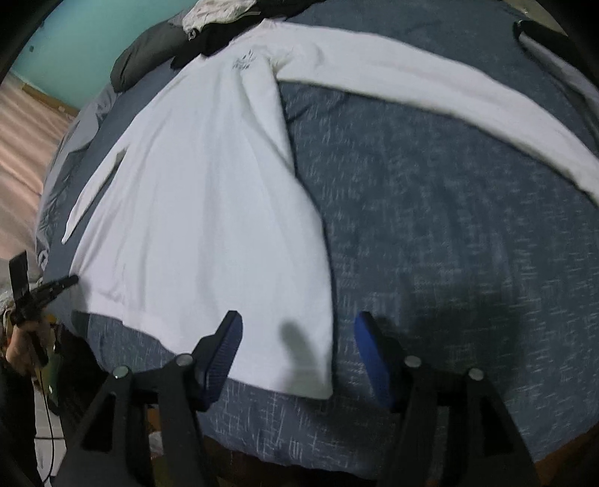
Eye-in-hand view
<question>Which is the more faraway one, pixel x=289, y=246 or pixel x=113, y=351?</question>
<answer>Pixel x=113, y=351 is farther.</answer>
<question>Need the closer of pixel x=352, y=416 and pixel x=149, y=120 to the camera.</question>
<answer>It looks like pixel x=352, y=416 is nearer.</answer>
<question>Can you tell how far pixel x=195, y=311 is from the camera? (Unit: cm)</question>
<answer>18.4 cm or so.</answer>
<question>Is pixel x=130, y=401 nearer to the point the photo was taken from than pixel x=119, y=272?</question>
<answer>yes</answer>
